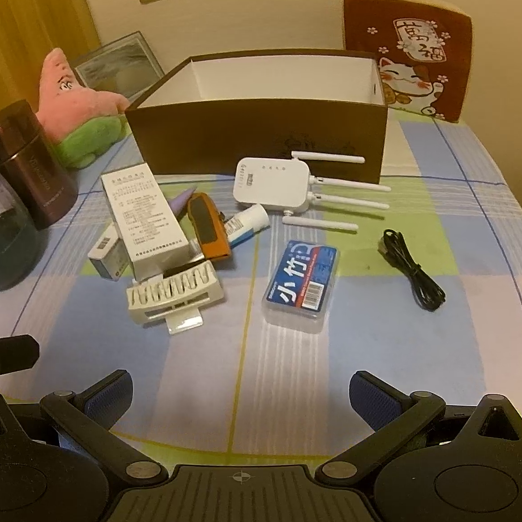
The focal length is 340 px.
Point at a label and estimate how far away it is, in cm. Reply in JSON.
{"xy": [302, 277], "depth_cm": 29.4}
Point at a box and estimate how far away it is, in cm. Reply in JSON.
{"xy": [151, 233], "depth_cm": 32.2}
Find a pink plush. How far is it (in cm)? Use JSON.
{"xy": [68, 103], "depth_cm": 45.9}
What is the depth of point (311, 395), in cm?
26.1
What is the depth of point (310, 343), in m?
0.29
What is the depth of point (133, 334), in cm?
32.3
